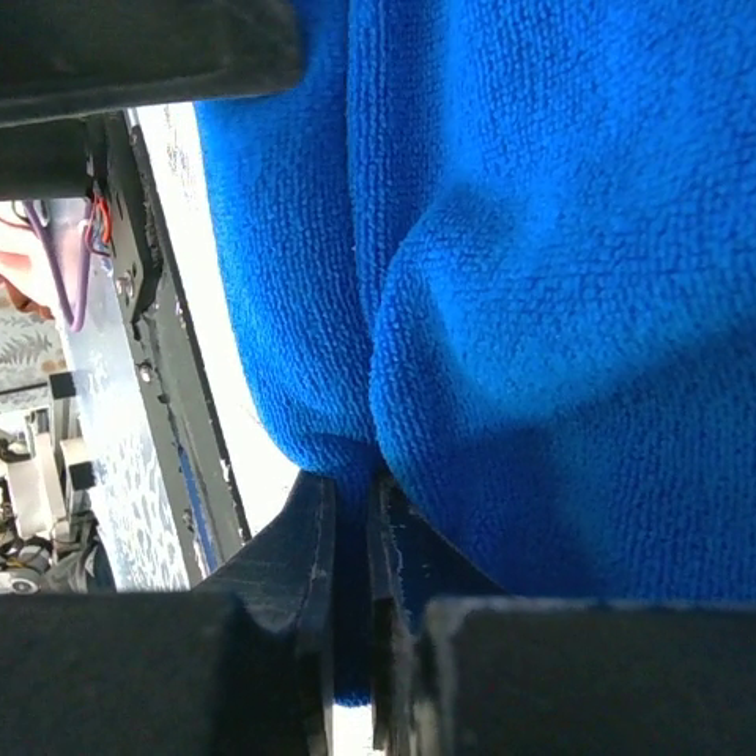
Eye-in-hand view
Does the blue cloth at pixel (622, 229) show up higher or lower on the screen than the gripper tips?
higher

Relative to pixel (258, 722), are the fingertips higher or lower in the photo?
higher

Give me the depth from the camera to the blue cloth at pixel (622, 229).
3.2 inches

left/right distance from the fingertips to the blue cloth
right by 1.3 inches

